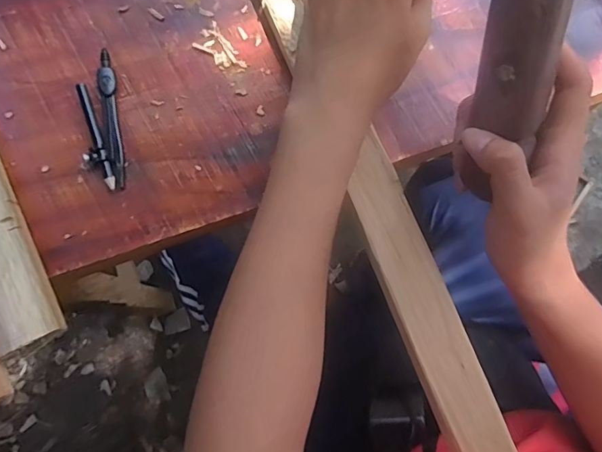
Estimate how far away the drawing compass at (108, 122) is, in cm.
33.8
